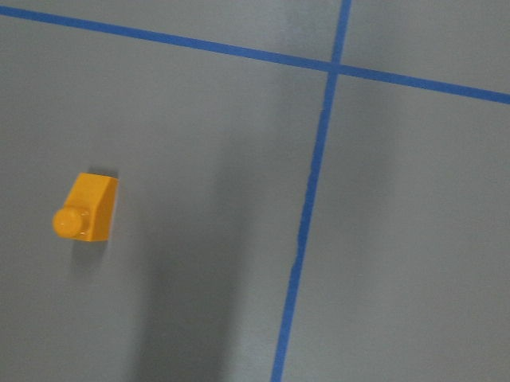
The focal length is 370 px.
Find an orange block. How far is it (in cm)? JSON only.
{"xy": [84, 218], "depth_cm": 32.7}
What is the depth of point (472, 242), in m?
0.356
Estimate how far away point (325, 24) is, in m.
0.380
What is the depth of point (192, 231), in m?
0.369
